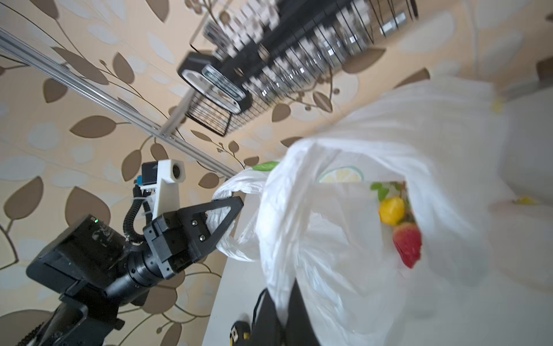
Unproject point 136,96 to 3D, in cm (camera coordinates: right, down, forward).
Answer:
(-48.8, -22.2, 64.6)

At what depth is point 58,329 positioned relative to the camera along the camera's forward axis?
21.6 centimetres

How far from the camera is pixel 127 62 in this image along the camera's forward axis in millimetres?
534

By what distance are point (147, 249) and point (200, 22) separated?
41.0 centimetres

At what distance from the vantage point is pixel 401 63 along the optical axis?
388 millimetres

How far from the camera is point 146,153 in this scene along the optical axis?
0.738 m

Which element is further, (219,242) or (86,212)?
(86,212)

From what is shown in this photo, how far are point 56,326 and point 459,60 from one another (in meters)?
0.698

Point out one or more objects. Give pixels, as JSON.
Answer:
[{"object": "yellow lemon", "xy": [392, 209]}, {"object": "red strawberry", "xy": [408, 244]}]

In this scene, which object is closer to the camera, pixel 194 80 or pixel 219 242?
pixel 219 242

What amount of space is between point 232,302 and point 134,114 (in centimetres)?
72.0

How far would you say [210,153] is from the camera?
86.2 centimetres

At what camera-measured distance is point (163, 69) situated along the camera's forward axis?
524mm

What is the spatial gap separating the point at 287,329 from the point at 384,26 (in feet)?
0.835

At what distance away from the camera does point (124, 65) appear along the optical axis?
1.784 feet

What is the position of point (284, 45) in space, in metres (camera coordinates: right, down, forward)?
(0.002, -0.143, 0.243)

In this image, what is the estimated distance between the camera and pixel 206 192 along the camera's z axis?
86.9 cm

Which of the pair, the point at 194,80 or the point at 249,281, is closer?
the point at 194,80
